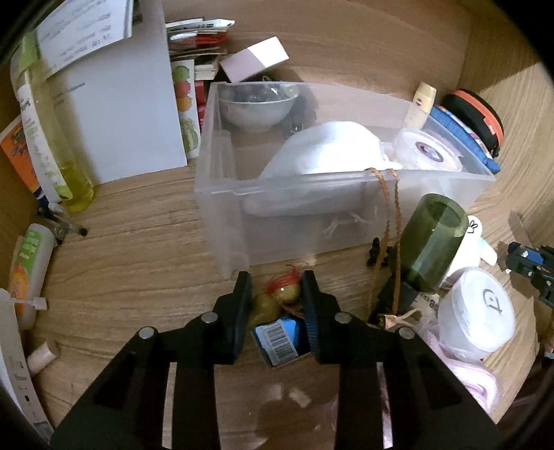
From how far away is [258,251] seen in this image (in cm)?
12.4

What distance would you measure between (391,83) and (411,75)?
2.28 inches

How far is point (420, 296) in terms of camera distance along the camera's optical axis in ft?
0.39

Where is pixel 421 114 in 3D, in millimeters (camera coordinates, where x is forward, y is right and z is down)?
(202, 188, -143)

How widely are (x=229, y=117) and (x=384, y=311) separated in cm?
22.1

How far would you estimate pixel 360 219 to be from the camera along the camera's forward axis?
4.84 inches

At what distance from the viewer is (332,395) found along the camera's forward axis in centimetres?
9.0

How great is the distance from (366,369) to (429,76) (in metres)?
0.50

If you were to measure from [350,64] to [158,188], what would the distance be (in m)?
0.33

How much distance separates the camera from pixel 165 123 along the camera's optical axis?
165 mm

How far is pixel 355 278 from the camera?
13.9 cm

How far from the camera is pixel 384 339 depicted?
65 millimetres

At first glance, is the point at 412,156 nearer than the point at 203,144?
No

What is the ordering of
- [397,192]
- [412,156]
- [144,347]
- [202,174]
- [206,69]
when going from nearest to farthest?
[144,347] < [202,174] < [397,192] < [412,156] < [206,69]

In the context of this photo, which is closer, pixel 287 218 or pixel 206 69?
pixel 287 218

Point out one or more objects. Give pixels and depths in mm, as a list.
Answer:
- lidded round tub (428, 152): 137 mm
- white pouch (325, 152): 124 mm
- grey bowl (258, 107): 200 mm
- blue barcoded box (280, 341): 105 mm

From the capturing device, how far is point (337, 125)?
0.446 ft

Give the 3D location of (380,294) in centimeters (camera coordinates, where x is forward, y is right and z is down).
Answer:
(11.4, 6.3, 4.3)
